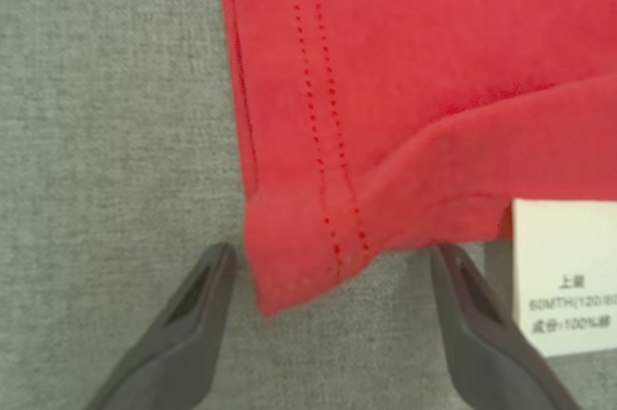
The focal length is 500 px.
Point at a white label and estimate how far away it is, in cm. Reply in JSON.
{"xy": [570, 231], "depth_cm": 9.7}
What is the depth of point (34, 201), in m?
0.095
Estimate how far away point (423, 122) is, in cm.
10.3
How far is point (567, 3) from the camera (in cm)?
11.1
